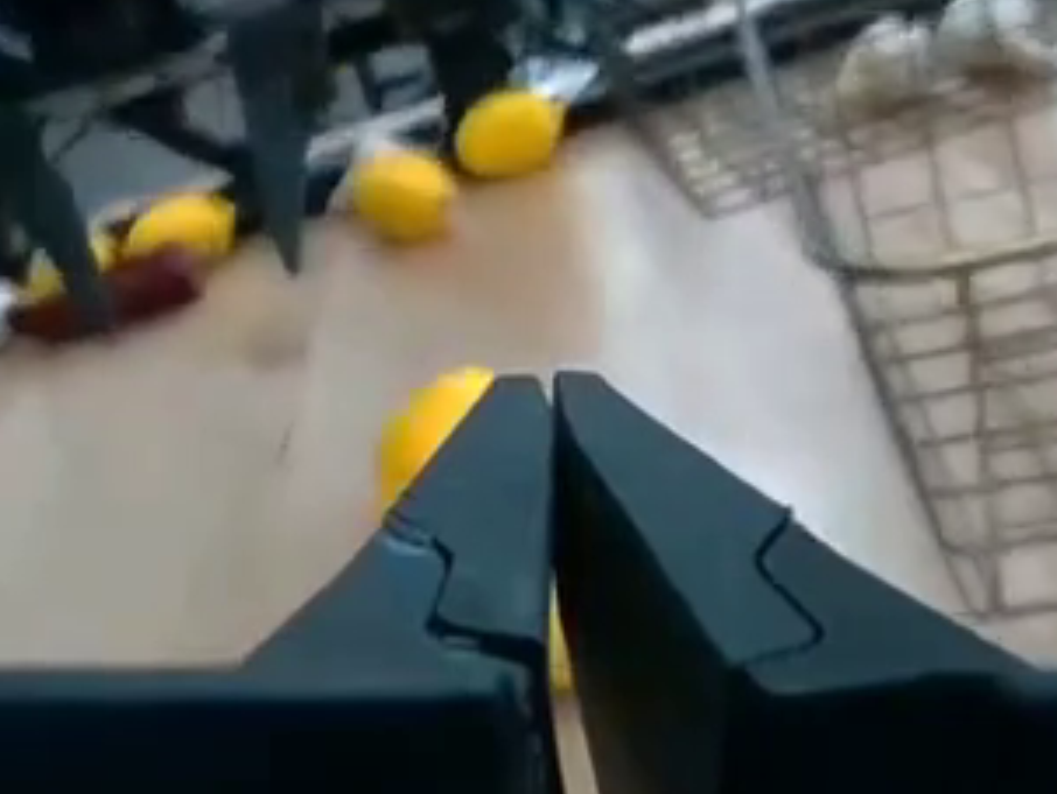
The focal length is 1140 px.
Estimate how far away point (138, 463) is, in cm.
52.4
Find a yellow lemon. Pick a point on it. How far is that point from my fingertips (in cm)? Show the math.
Where the fingertips would meet: pixel (543, 428), depth ≈ 10.9 cm
Yellow lemon: pixel (512, 127), depth ≈ 69.1 cm
Ahead = object depth − fingertip depth = 69.1 − 10.9 = 58.2 cm
Right of the fingertips ≈ 3.7 cm
Down from the fingertips ≈ -8.4 cm
Distance = √(ahead² + right² + down²) = √(58.2² + 3.7² + (-8.4)²) = 58.9 cm
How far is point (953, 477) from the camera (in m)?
0.328
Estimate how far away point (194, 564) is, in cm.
43.2
